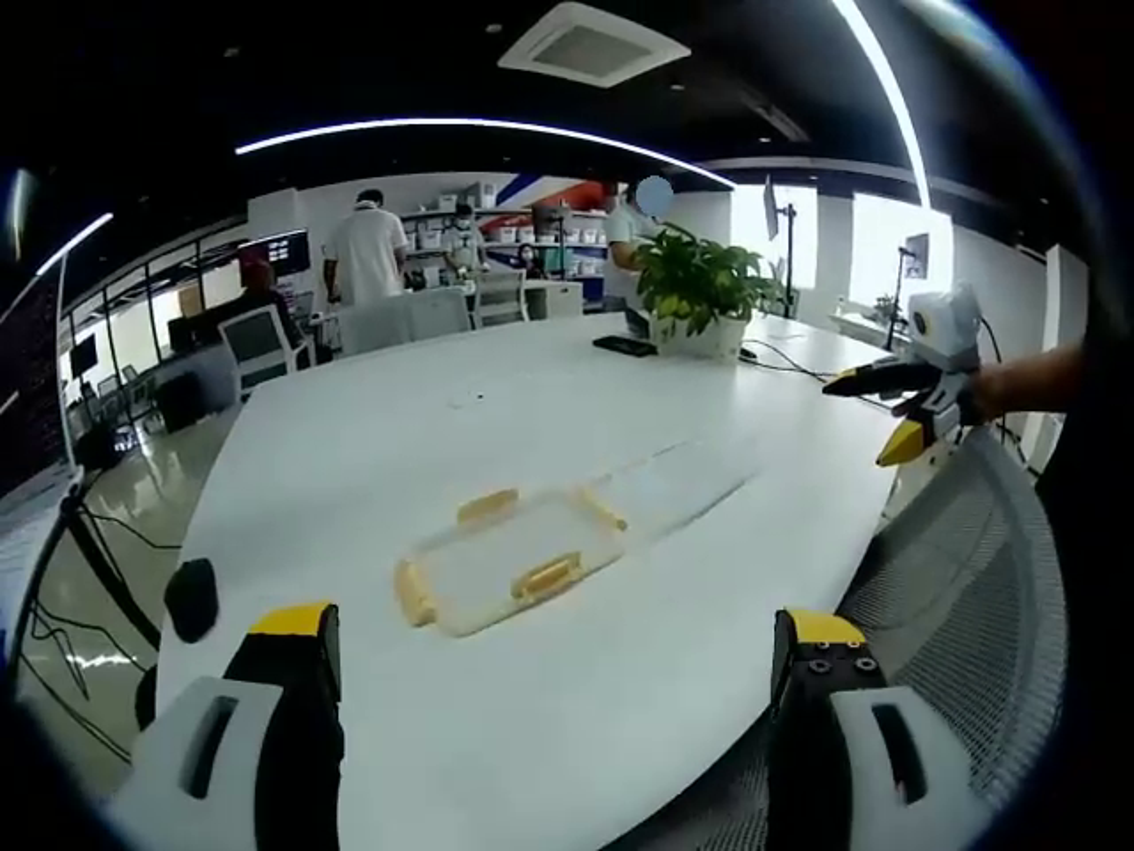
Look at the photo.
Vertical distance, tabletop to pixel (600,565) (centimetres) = 0.0
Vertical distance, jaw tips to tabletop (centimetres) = 13.2
